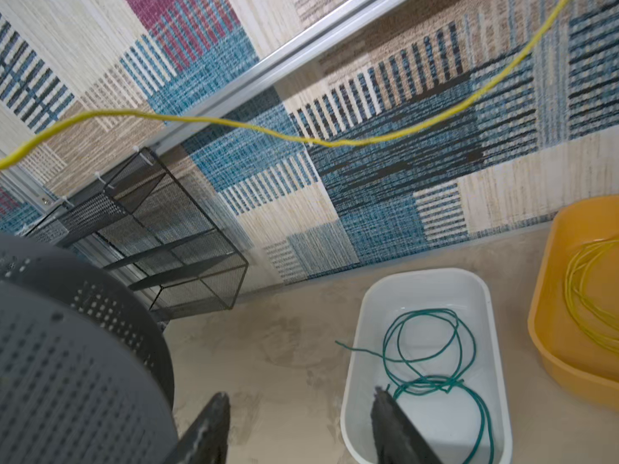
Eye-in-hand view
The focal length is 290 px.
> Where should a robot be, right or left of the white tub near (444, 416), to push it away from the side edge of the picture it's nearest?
Right.
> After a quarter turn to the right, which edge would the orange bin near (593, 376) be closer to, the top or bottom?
Bottom.
